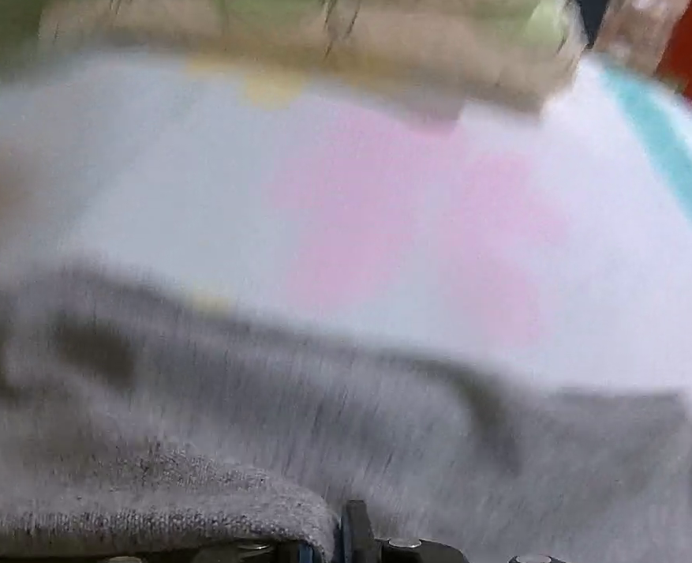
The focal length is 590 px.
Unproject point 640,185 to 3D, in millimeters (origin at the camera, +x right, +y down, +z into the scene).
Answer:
(314, -114, 578)

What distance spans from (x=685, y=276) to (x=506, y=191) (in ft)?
0.56

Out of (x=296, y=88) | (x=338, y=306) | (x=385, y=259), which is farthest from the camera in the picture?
(x=296, y=88)

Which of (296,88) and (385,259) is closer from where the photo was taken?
(385,259)

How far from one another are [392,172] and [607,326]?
20.0cm

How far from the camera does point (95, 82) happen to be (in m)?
0.52

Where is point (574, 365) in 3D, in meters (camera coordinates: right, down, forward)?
(0.133, 0.045, 0.324)

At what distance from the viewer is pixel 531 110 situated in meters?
0.67

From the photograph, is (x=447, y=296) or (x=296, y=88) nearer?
(x=447, y=296)

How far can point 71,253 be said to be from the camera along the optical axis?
1.028ft

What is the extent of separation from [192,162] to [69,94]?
0.597 ft

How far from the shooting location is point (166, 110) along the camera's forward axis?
0.48 metres

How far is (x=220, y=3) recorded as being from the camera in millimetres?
601

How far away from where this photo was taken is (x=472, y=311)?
13.51 inches

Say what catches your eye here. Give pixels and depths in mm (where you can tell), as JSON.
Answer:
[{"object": "bed sheet", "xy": [148, 171], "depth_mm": 397}, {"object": "gray pants", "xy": [196, 408]}]

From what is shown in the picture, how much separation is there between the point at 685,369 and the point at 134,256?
35.4 centimetres

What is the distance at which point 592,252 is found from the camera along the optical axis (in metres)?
0.43

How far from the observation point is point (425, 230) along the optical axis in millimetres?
402
